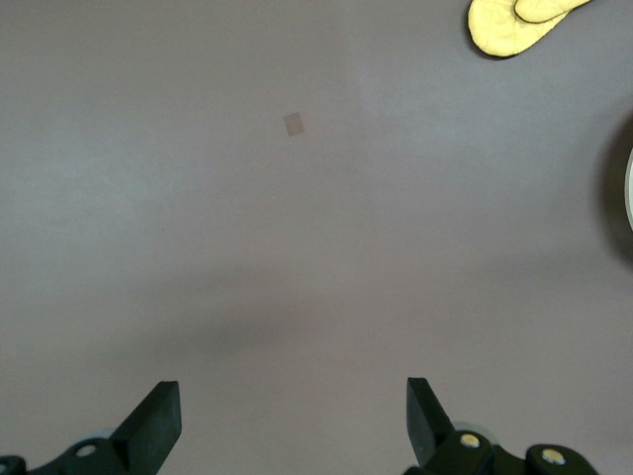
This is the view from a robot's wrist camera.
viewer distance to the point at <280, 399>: 24.2in
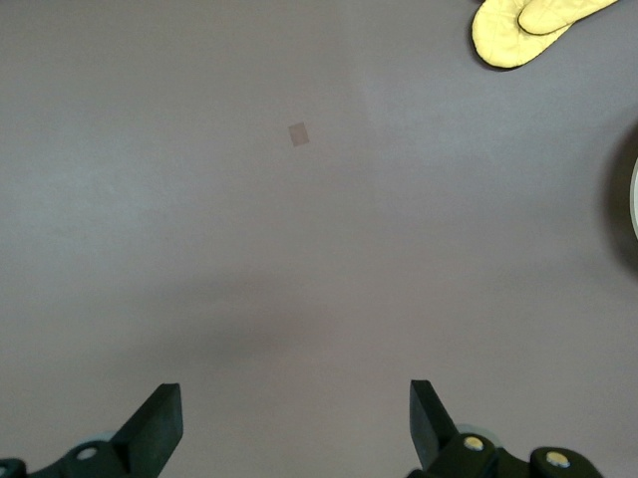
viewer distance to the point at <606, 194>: 21.6in
